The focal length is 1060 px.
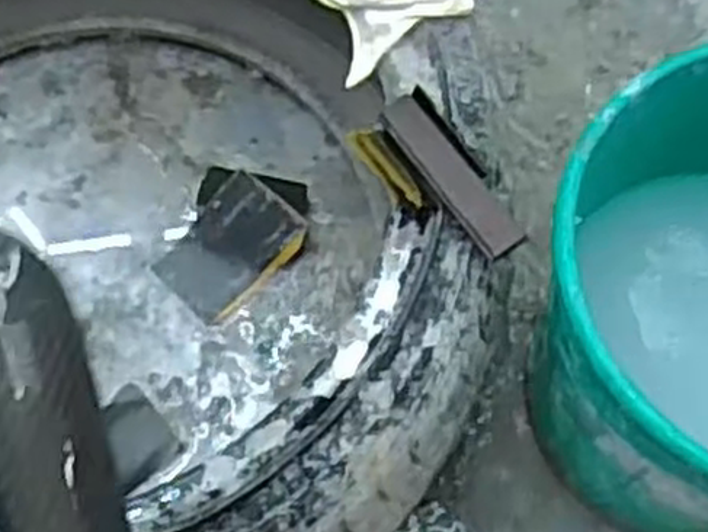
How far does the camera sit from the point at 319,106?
867mm

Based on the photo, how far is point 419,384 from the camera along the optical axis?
22.59 inches

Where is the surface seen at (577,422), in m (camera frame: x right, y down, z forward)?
(0.138, 0.096, 0.664)

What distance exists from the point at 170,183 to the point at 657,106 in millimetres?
403

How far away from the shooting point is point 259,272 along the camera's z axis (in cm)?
84.0

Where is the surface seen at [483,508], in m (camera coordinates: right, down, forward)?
(0.094, 0.176, 0.783)

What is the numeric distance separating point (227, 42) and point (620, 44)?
0.342m

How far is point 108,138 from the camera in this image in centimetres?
88.7

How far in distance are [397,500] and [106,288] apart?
0.343 m

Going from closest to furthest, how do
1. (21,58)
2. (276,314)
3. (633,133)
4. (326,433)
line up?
(326,433) → (633,133) → (276,314) → (21,58)

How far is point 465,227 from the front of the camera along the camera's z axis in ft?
1.950

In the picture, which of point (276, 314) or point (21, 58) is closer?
point (276, 314)

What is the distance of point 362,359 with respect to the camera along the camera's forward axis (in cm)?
57.5

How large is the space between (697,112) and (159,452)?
43.9 cm

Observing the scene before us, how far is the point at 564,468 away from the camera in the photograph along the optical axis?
760 mm

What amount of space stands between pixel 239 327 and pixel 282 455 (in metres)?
0.279

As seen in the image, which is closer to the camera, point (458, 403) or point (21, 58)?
point (458, 403)

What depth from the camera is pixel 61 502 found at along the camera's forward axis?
353mm

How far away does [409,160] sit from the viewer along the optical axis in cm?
61.6

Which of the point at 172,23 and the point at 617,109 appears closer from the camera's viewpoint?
the point at 617,109

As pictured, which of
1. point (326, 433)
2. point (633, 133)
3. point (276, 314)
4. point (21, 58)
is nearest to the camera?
point (326, 433)

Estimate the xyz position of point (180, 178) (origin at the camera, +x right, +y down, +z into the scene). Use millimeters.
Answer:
(-142, -72, 870)

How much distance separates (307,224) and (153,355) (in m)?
0.159
